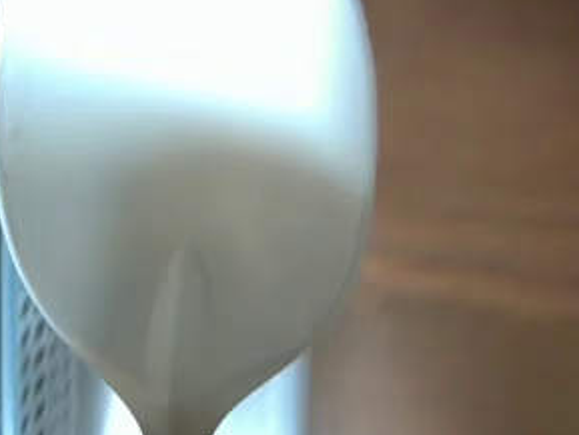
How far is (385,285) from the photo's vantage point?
1.129 feet

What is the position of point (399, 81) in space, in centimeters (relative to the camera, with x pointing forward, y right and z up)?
(33.9, 5.1, 6.6)

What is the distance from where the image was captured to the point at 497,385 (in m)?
0.350

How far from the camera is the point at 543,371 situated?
1.150ft

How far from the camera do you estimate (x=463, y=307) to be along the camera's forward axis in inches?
13.65

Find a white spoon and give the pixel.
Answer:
(179,161)

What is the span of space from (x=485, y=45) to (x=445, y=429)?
0.632 ft

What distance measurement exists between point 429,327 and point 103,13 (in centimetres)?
27.8

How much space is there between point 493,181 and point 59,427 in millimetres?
245

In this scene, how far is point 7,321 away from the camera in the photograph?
0.815ft

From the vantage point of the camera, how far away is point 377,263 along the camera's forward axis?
0.343 m

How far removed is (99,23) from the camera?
10.3 centimetres

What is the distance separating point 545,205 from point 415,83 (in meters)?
0.087

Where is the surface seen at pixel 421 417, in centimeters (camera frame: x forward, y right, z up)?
(34.9, 6.6, -10.4)

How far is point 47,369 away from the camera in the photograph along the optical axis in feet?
0.913
